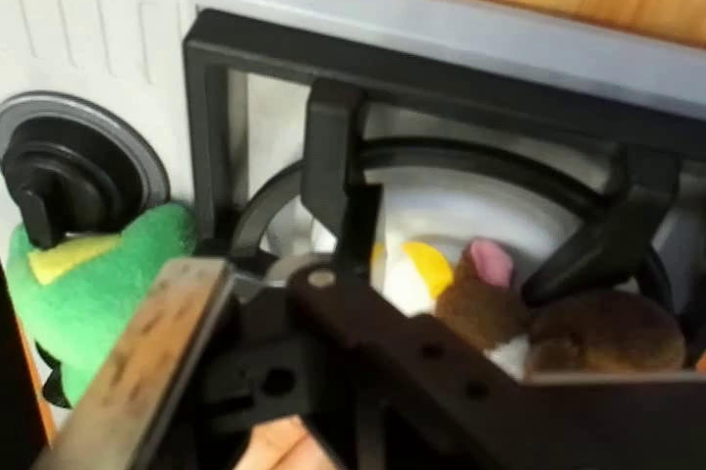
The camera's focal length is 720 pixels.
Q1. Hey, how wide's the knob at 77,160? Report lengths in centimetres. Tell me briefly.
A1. A gripper closing on the knob at 77,160 needs an opening of about 3.2cm.

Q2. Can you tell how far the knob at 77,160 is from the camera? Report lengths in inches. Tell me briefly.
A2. The distance between the lens and the knob at 77,160 is 7.2in.

